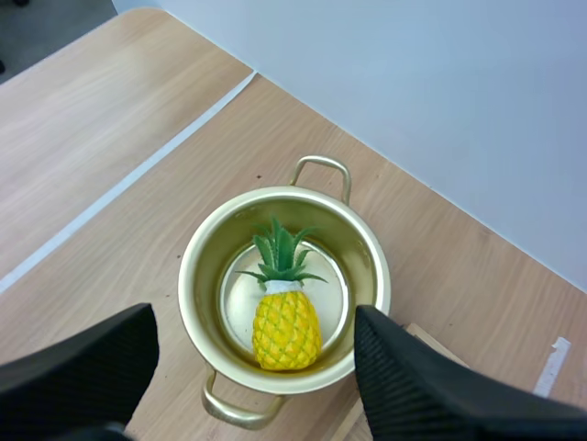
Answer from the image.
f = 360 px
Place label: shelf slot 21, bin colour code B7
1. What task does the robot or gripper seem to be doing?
Moving a toy pineapple with a pot
2. Tell me the distance between the camera and the spot at (422, 398).
6.7 cm
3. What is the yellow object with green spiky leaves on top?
It is a toy pineapple.
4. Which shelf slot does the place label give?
The label gives shelf slot 21.
5. Based on this photo, what's the distance between the spot at (32, 59) and the pot at (196, 265)?
150.7 cm
6. Which one is more distant from the lens: the spot at (32, 59) or the spot at (268, 108)?
the spot at (32, 59)
7. whats closer to the camera the spot at (81, 388) or the pot at (196, 265)
the spot at (81, 388)
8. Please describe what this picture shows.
A toy pineapple lies inside a gold-coloured two-handled pot on a wooden table, with dark gripper fingers at the bottom of the view.
